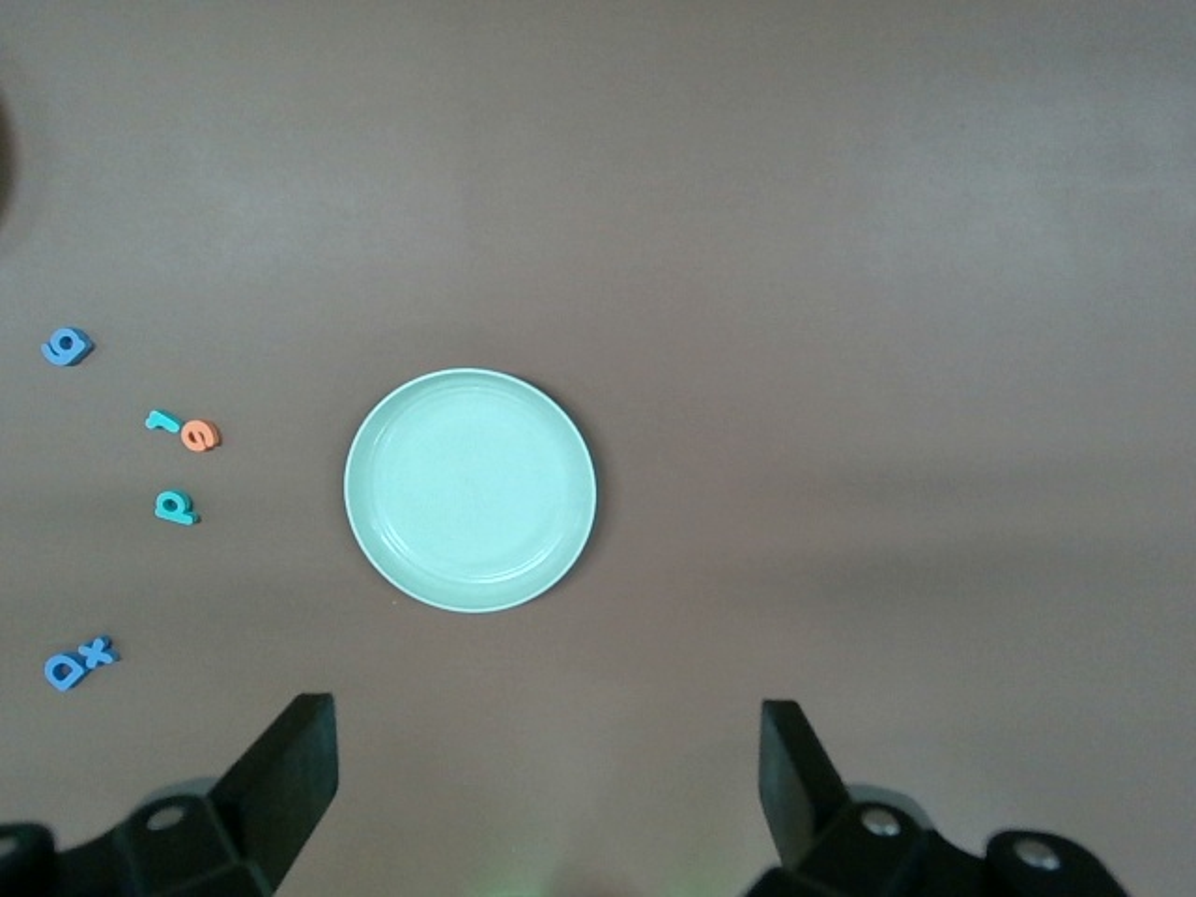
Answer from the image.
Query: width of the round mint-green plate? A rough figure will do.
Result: 0.20 m
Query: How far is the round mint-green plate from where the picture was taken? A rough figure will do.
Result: 0.59 m
